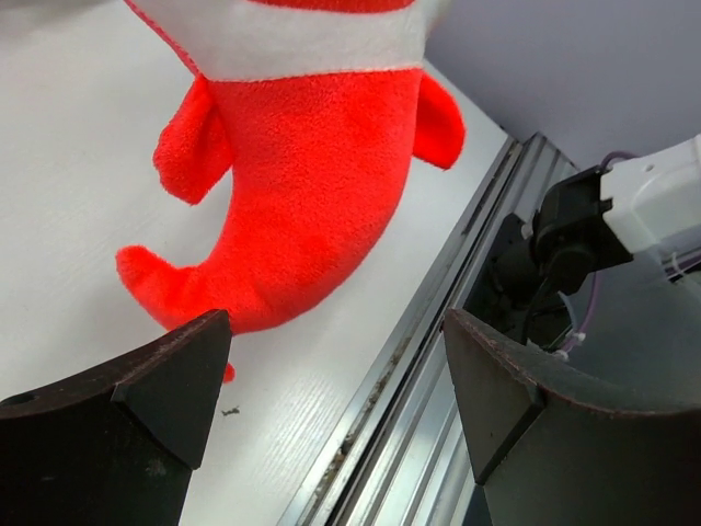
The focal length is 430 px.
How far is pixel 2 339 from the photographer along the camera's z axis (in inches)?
10.19

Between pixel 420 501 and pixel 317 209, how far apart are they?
0.283 metres

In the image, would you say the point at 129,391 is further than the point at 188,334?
No

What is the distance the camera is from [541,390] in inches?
3.00

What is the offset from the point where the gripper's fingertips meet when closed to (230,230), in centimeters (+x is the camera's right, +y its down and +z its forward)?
(-4.0, -3.0, 0.9)

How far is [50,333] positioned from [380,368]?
0.242 meters

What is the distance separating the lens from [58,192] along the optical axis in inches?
12.18

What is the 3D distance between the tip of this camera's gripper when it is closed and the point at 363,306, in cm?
23.9

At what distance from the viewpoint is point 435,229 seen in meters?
0.471

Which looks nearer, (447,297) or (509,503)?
(509,503)

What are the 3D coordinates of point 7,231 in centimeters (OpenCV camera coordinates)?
(-23.2, -2.5, 28.4)

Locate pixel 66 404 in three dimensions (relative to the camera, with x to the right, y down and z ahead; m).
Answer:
(-0.047, 0.022, 0.069)

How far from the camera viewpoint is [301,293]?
0.516ft

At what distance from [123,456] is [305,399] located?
25.6 cm

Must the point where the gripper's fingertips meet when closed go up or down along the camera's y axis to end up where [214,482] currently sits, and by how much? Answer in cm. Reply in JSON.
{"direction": "down", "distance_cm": 12.3}

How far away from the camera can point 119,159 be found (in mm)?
341

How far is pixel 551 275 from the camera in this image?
1.257 ft

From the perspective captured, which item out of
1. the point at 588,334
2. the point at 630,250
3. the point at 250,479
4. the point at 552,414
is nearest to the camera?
the point at 552,414

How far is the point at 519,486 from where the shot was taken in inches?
3.24

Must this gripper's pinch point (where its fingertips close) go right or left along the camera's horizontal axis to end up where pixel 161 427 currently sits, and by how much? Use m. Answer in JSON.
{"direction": "left", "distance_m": 0.037}

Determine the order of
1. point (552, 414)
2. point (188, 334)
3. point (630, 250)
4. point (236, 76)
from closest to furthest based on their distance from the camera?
point (552, 414) → point (188, 334) → point (236, 76) → point (630, 250)

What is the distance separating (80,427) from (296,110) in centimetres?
10.9

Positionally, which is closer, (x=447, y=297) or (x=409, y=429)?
(x=409, y=429)

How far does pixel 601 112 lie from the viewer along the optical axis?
59.3 centimetres

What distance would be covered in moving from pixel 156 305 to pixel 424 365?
0.281 metres

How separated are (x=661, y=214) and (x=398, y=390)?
0.247 metres

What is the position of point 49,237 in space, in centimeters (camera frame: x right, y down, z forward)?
(-21.1, -2.2, 29.4)
